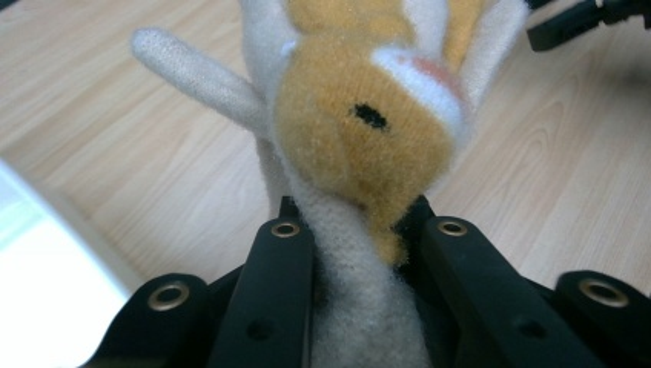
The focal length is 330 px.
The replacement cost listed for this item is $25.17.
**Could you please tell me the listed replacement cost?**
The listed replacement cost is $25.17.

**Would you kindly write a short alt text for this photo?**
A black robotic gripper holds a fuzzy tan and grey stuffed toy above a wood-grain surface.

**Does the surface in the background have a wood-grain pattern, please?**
Yes, it does.

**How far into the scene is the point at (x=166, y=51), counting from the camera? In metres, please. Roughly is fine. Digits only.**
0.09

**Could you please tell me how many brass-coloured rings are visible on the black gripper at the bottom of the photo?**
Four rings

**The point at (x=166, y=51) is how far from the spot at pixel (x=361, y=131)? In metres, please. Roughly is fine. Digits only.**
0.06

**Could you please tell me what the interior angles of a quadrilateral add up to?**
The interior angles of a quadrilateral add up to 360 degrees.

